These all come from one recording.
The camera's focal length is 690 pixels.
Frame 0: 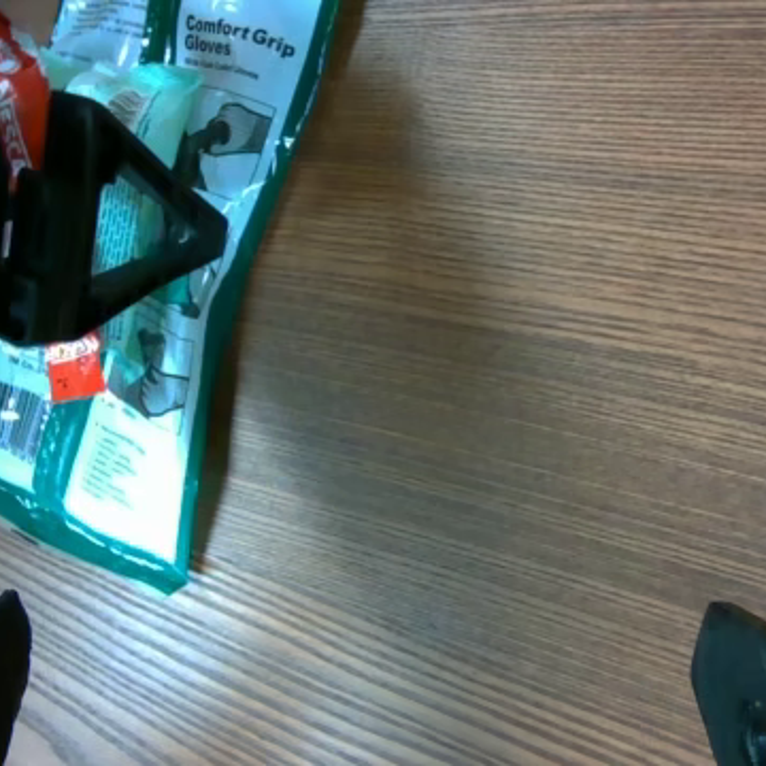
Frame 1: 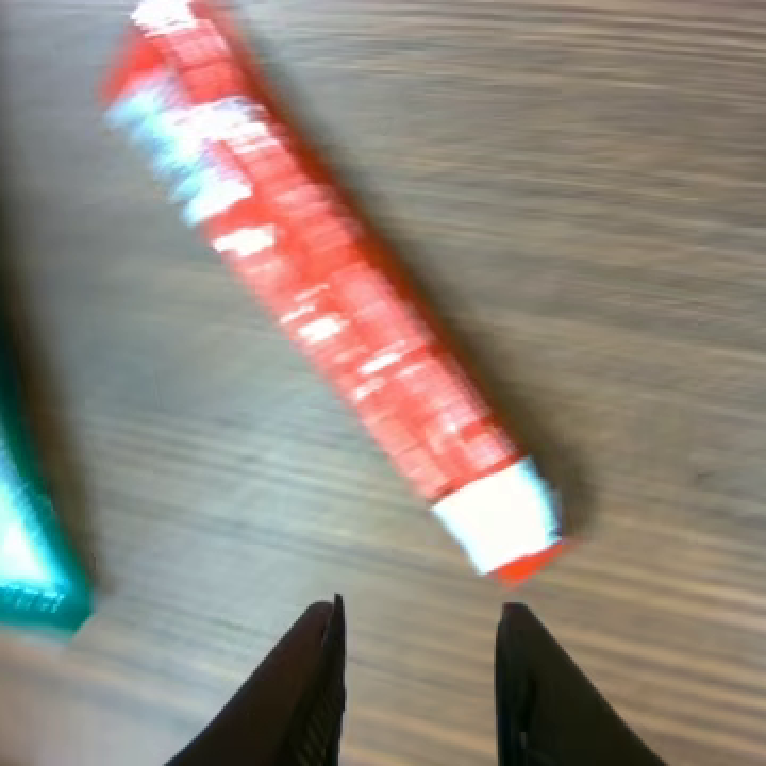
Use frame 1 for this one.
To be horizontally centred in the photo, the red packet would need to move right.
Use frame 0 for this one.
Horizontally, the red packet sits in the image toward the left.
